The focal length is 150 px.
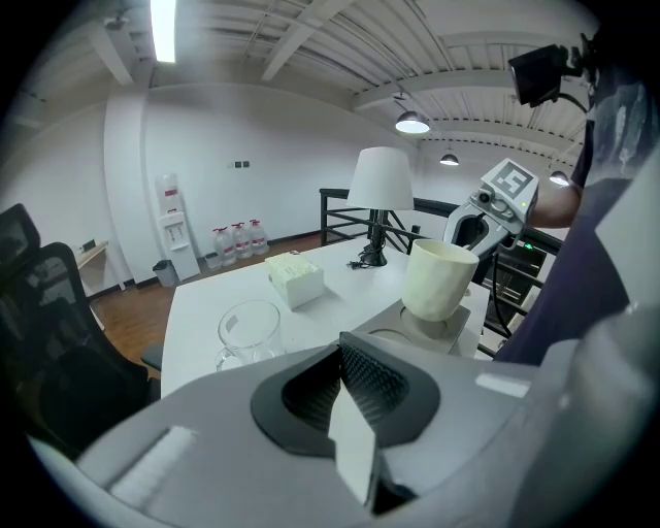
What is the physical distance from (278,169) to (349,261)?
95.61 inches

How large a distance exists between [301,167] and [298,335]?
2.82m

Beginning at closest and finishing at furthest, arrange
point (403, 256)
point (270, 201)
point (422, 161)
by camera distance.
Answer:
1. point (403, 256)
2. point (270, 201)
3. point (422, 161)

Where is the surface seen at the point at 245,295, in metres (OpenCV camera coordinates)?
(-0.225, 0.088, 0.362)

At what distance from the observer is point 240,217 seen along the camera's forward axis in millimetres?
2153

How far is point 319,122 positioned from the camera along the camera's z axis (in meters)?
2.24

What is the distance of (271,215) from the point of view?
7.978 feet

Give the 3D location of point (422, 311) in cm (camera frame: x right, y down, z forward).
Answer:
(11.4, 6.6, 18.1)

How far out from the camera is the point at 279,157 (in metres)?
2.16

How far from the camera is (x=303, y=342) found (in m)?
0.26

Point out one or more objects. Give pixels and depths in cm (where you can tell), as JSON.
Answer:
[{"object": "glass mug", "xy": [248, 330]}, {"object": "cream mug", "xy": [439, 278], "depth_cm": 15.8}]

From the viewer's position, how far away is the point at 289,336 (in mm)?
269

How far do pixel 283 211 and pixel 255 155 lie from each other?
3.324ft

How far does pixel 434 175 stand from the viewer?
3532mm

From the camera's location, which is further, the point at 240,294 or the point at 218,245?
the point at 218,245

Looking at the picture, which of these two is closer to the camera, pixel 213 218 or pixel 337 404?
pixel 337 404

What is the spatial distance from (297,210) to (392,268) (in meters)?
2.50

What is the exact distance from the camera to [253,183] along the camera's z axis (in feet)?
6.84
